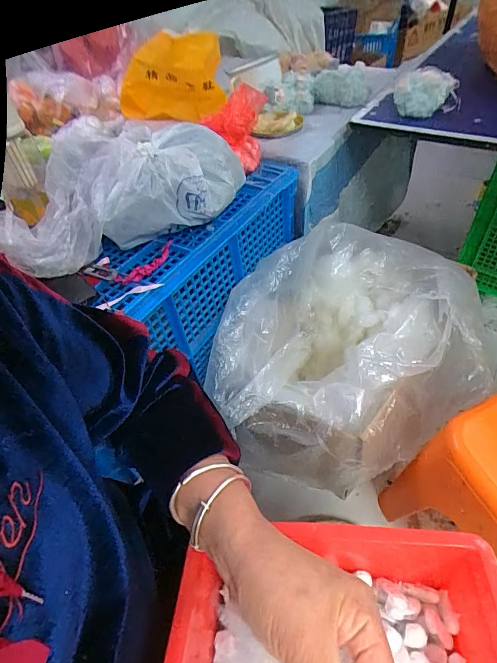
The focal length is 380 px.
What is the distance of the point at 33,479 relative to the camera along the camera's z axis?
245 mm

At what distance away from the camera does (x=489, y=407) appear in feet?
1.965

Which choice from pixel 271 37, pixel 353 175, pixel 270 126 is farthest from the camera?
pixel 271 37

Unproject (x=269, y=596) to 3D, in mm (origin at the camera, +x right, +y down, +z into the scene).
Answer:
(12, 154, 220)

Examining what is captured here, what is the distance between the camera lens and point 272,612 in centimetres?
21.6

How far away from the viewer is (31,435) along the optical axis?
253mm

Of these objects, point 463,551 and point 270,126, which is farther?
point 270,126

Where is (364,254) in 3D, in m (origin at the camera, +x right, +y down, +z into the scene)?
(0.228, -0.152, 0.748)

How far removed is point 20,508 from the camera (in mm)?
230

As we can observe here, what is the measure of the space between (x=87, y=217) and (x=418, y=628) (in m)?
0.591

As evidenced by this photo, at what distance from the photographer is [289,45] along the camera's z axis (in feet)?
4.183

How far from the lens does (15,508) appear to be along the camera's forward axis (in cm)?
22.7

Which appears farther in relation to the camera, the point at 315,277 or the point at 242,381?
the point at 315,277

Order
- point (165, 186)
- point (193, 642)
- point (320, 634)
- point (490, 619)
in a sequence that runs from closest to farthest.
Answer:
point (320, 634), point (490, 619), point (193, 642), point (165, 186)

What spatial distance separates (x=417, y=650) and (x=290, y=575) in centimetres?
18.0

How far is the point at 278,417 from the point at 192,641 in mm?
348

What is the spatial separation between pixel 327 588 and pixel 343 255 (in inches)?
23.72

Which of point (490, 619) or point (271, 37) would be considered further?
point (271, 37)

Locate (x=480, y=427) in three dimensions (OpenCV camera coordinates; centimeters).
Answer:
(35.8, 14.9, 58.5)

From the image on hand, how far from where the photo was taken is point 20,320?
256 mm

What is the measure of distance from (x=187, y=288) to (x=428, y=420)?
1.612 feet

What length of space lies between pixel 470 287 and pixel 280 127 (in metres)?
0.500

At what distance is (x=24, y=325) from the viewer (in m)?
0.258
